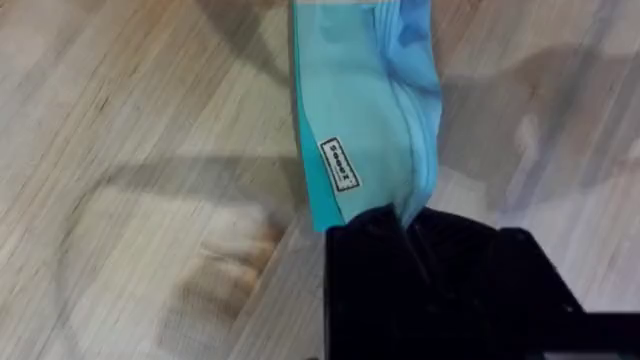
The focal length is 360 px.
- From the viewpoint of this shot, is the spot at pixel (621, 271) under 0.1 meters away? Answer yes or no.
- No.
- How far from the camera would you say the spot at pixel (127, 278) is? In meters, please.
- About 0.235 meters.
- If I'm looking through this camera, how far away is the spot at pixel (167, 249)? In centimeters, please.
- About 24.1 centimeters.
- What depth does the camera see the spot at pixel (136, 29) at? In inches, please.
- About 9.7 inches.
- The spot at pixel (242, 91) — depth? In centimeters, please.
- About 25.7 centimeters.
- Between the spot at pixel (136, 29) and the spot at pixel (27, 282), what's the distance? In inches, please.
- About 6.9 inches.
